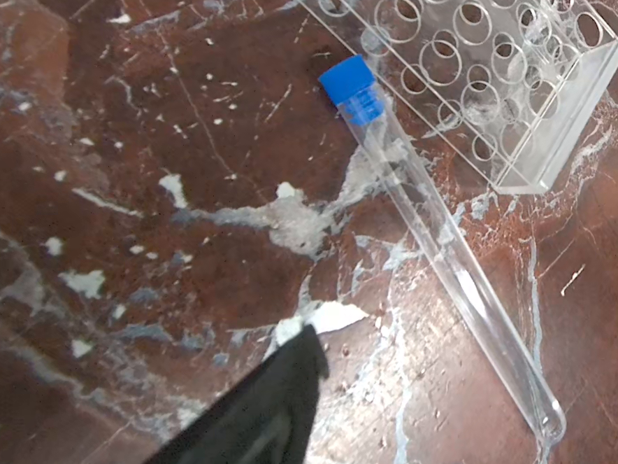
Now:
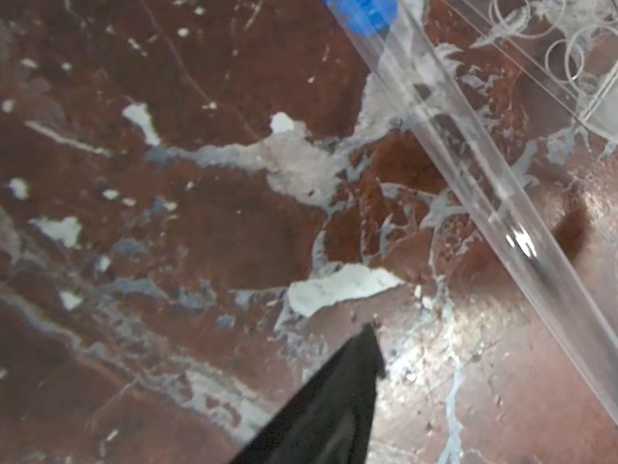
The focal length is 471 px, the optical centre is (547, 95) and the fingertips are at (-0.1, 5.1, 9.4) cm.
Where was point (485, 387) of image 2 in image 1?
[426, 401]
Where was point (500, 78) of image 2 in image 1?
[441, 159]
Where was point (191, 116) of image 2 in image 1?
[215, 185]
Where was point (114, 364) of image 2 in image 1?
[111, 408]
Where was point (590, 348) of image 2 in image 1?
[505, 358]
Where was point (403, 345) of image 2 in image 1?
[365, 369]
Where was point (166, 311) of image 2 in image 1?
[168, 353]
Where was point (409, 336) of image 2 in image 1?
[370, 361]
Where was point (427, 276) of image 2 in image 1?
[386, 309]
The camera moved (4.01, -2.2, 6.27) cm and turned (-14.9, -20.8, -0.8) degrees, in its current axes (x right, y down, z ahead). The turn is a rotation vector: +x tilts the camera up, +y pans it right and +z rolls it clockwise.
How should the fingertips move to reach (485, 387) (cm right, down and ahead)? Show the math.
Match in image 1: (426, 401)
Lens distortion: small
Corrected for the turn = (426, 401) rotated by (14.9, 20.8, 0.8) degrees = (602, 243)
Disparity in y = 243 - 387 = -144 px
Pixels from centre = 243 - 95 = 148 px
Depth = (focal length * move down - pixels from centre * move ahead) / disparity = (471 * (-2.2) - 148 * 6.27) / (-144) = (-1036.2 - 927.96) / (-144) = -1964.16 / (-144) = 13.6 cm
Right of the camera ≈ -1.8 cm
Down from the camera ≈ 7.8 cm
Offset = (right, down, depth) - fingertips = (-1.8, 7.8, 13.6) - (-0.1, 5.1, 9.4) = (-1.7, 2.7, 4.2) cm
Between the fingers? no
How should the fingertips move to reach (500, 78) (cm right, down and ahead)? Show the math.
Match in image 1: (441, 159)
Lens distortion: small
Corrected for the turn = (441, 159) rotated by (14.9, 20.8, 0.8) degrees = (615, 34)
Disparity in x = 615 - 500 = 115 px
Pixels from centre = 615 - 547 = 68 px
Depth = (focal length * move right - pixels from centre * move ahead) / disparity = (471 * 4.01 - 68 * 6.27) / 115 = (1888.71 - 426.36) / 115 = 1462.35 / 115 = 12.7 cm
Right of the camera = (x - centre x) * depth / focal length = (500 - 547) * 12.7 / 471 = -1.3 cm
Down from the camera = (y - centre y) * depth / focal length = (78 - 95) * 12.7 / 471 = -0.5 cm
Offset = (right, down, depth) - fingertips = (-1.3, -0.5, 12.7) - (-0.1, 5.1, 9.4) = (-1.2, -5.6, 3.3) cm
Between the fingers? no
